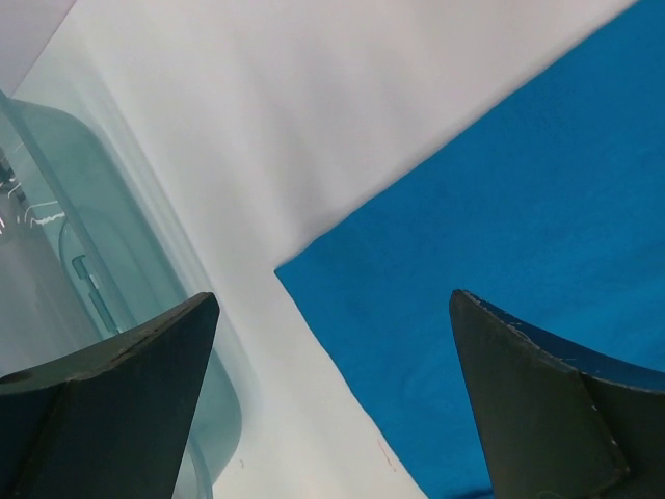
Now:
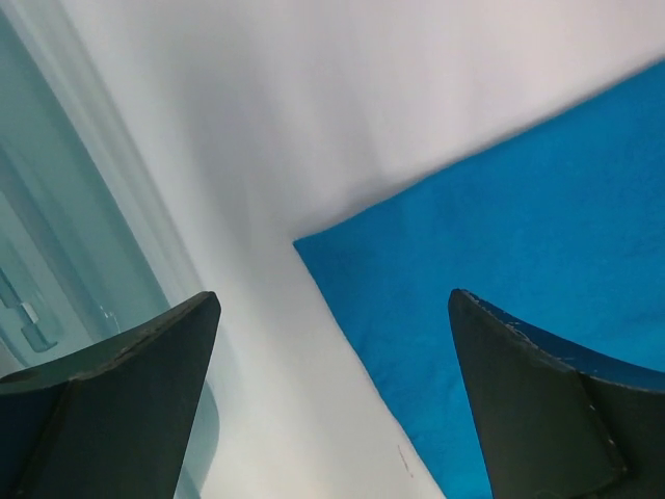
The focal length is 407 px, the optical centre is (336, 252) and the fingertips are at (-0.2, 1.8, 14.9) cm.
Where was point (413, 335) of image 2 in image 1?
[367, 338]
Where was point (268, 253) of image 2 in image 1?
[260, 280]
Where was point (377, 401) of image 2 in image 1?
[351, 398]
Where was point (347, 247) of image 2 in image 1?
[310, 270]
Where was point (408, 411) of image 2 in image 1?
[375, 405]
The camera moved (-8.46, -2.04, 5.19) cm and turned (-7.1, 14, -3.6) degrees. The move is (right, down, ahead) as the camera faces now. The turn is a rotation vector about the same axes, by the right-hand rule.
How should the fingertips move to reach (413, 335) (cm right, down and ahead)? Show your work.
Match in image 1: (367, 338)
Lens distortion: small
With the camera's turn undone = (367, 338) rotated by (7.1, -14, 3.6) degrees = (263, 286)
Shift in x = 263 − 413 = -150 px
Pixels from centre = 263 − 336 = -73 px
Depth = (focal length × move right − pixels from centre × move ahead) ÷ shift = (407 × (-8.46) − (-73) × 5.19) ÷ (-150) = (-3443.22 − (-378.87)) ÷ (-150) = -3064.35 ÷ (-150) = 20.4 cm
Right of the camera = (x − centre x) × depth ÷ focal length = (413 − 336) × 20.4 ÷ 407 = 3.9 cm
Down from the camera = (y − centre y) × depth ÷ focal length = (335 − 252) × 20.4 ÷ 407 = 4.2 cm
Offset = (right, down, depth) − fingertips = (3.9, 4.2, 20.4) − (-0.2, 1.8, 14.9) = (4.1, 2.4, 5.5) cm
If I closed now, would that point be between the fingertips? no
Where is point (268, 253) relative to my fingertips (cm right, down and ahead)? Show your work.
Match in image 1: (260, 280)
Lens distortion: small
With the camera's turn undone = (260, 280) rotated by (7.1, -14, 3.6) degrees = (150, 221)
Shift in x = 150 − 268 = -118 px
Pixels from centre = 150 − 336 = -186 px
Depth = (focal length × move right − pixels from centre × move ahead) ÷ shift = (407 × (-8.46) − (-186) × 5.19) ÷ (-118) = (-3443.22 − (-965.34)) ÷ (-118) = -2477.88 ÷ (-118) = 21.0 cm
Right of the camera = (x − centre x) × depth ÷ focal length = (268 − 336) × 21.0 ÷ 407 = -3.5 cm
Down from the camera = (y − centre y) × depth ÷ focal length = (253 − 252) × 21.0 ÷ 407 = 0.1 cm
Offset = (right, down, depth) − fingertips = (-3.5, 0.1, 21.0) − (-0.2, 1.8, 14.9) = (-3.3, -1.7, 6.1) cm
If I closed now, would that point be between the fingertips? no
